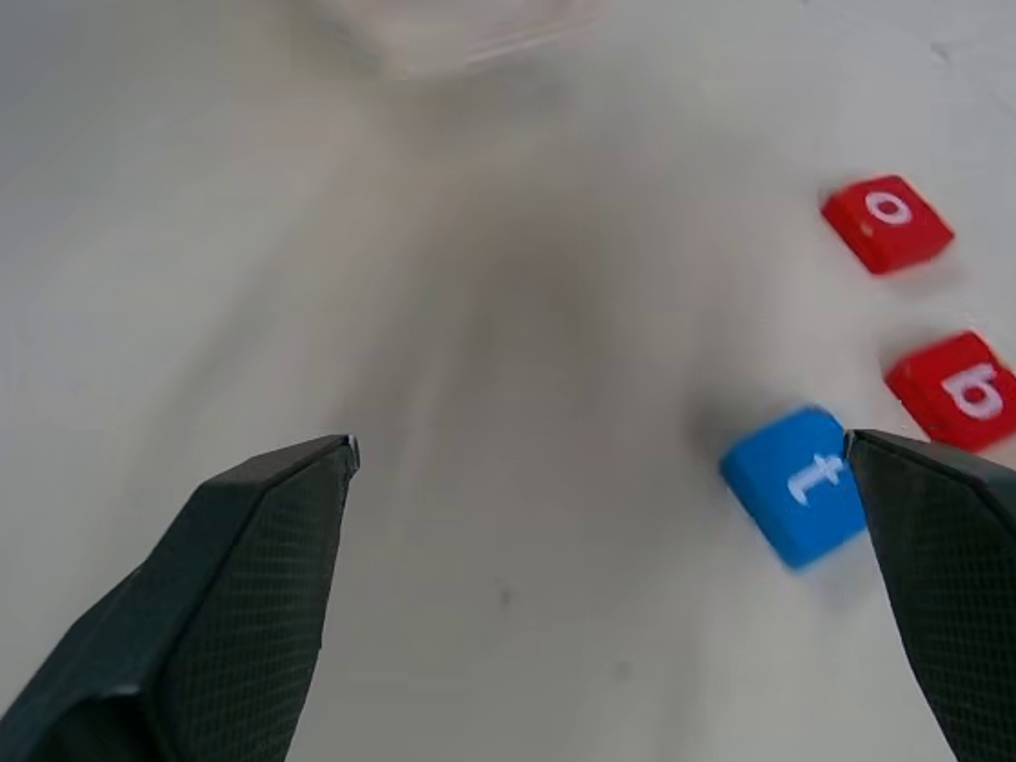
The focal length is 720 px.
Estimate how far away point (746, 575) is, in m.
0.168
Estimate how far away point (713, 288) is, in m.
0.214
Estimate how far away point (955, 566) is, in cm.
7.8
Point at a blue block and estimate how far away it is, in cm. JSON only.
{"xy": [789, 477], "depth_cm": 18.1}
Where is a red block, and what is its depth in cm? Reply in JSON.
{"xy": [967, 401], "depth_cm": 20.0}
